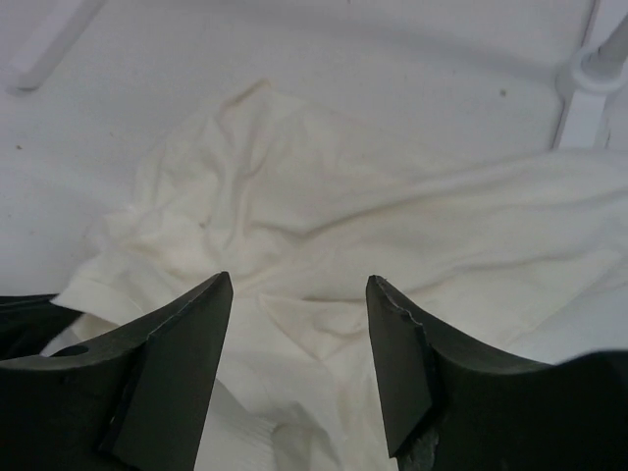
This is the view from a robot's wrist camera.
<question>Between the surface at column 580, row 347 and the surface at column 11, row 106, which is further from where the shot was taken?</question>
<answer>surface at column 11, row 106</answer>
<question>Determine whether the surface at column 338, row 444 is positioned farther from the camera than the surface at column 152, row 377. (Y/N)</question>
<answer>Y.</answer>
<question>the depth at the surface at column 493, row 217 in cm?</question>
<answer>32.8</answer>
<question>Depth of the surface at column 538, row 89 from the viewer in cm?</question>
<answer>40.1</answer>
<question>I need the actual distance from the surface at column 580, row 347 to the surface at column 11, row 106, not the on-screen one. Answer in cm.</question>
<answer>64.1</answer>
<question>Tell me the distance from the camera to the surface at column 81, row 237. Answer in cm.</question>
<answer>39.0</answer>
